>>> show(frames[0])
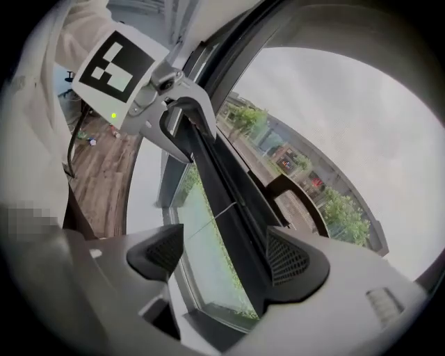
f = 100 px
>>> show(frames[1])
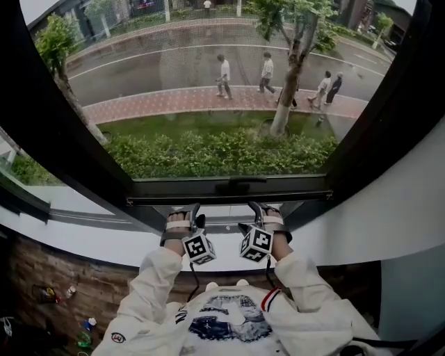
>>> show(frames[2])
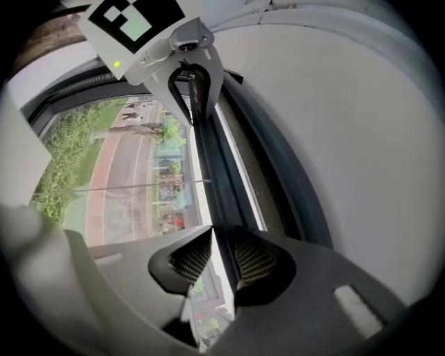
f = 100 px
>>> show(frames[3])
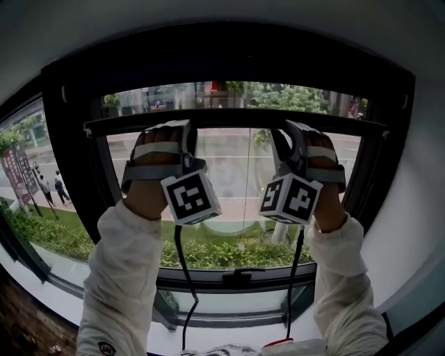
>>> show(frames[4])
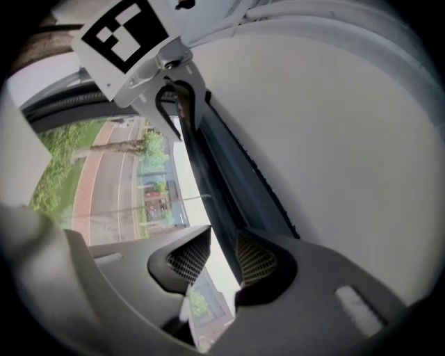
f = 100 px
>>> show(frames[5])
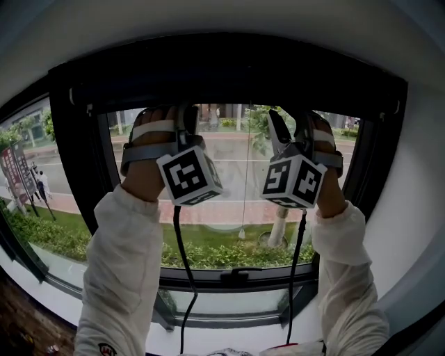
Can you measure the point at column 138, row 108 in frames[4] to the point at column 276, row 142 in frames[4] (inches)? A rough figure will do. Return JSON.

{"result_in": 9}

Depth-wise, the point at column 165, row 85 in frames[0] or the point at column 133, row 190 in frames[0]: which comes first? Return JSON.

{"result": "point at column 165, row 85 in frames[0]"}

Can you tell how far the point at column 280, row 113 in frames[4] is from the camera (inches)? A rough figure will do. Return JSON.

{"result_in": 6}

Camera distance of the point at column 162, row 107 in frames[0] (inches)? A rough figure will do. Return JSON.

{"result_in": 4}

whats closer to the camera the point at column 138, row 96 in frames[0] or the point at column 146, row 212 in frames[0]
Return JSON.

{"result": "point at column 138, row 96 in frames[0]"}

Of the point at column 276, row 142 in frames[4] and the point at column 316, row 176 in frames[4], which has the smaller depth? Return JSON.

{"result": "point at column 316, row 176 in frames[4]"}

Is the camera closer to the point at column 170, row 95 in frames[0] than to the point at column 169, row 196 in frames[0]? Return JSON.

{"result": true}

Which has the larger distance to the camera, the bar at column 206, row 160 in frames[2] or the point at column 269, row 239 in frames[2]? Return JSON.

{"result": "bar at column 206, row 160 in frames[2]"}

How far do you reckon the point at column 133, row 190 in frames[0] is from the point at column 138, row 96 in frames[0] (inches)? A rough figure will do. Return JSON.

{"result_in": 46}

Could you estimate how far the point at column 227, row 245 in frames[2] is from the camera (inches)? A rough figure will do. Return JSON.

{"result_in": 4}

